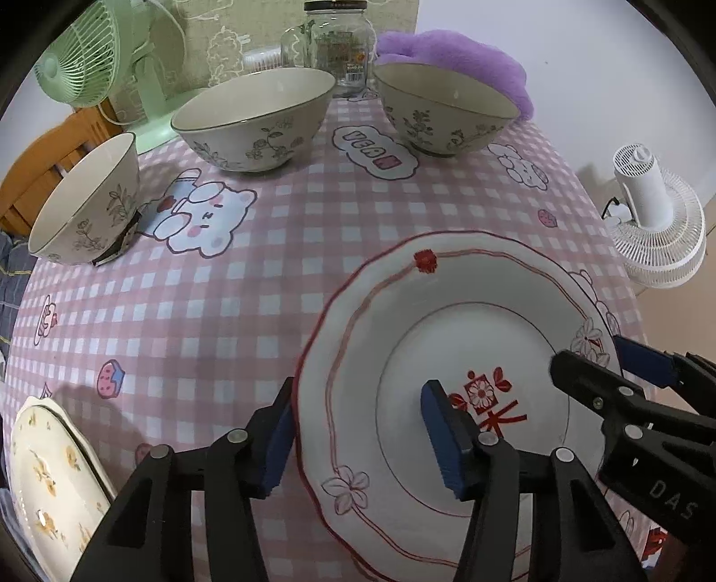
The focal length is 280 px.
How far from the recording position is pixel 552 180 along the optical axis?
0.225 metres

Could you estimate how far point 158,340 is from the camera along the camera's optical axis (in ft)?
0.445

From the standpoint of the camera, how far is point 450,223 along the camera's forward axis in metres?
0.181

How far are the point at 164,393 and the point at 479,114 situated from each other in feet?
0.873

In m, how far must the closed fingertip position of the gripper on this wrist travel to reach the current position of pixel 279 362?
0.043

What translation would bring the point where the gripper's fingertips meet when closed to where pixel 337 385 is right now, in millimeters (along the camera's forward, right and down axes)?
(-25, -9, -6)

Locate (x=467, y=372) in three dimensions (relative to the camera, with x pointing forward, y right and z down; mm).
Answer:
(130, 54, 30)

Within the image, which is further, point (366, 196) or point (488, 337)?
point (366, 196)

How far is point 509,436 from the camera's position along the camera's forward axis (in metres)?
0.117

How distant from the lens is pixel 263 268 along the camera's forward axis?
0.159m

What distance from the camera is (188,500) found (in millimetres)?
59

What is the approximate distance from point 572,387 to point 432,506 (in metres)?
0.083

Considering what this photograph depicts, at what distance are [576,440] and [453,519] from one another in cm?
8.1

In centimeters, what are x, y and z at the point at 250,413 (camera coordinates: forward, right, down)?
(12.4, -5.6, 5.0)

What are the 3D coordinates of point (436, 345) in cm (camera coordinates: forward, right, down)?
(13.3, 3.8, 1.6)

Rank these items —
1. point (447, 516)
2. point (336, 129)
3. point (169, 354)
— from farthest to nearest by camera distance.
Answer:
point (336, 129), point (169, 354), point (447, 516)

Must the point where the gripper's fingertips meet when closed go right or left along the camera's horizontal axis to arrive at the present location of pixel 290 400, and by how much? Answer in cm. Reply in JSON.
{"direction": "left", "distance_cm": 2.6}

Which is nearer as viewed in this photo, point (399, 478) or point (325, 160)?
point (399, 478)

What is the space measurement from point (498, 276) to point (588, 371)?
0.228 ft

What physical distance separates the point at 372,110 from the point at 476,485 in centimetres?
33.9

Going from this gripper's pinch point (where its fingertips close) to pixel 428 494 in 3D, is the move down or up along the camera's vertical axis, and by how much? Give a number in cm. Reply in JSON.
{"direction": "down", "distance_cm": 4.9}

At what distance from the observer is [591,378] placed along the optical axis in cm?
8.2

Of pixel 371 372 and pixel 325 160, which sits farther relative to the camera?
pixel 325 160

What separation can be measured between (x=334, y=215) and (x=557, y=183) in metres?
0.255

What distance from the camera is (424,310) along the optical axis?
13.3 cm

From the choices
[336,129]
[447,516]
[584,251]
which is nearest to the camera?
[447,516]

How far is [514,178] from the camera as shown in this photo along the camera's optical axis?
0.215m
